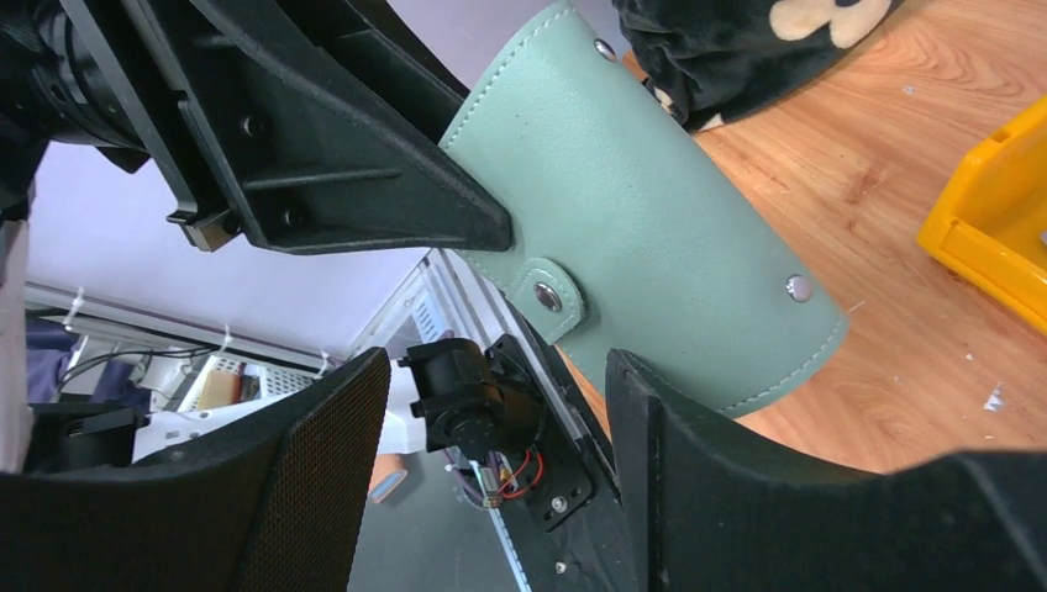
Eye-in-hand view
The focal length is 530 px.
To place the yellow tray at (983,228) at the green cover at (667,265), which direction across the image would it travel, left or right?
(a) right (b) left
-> b
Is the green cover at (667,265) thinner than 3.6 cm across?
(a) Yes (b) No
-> b
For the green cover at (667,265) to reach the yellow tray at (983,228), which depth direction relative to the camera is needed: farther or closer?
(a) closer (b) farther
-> b
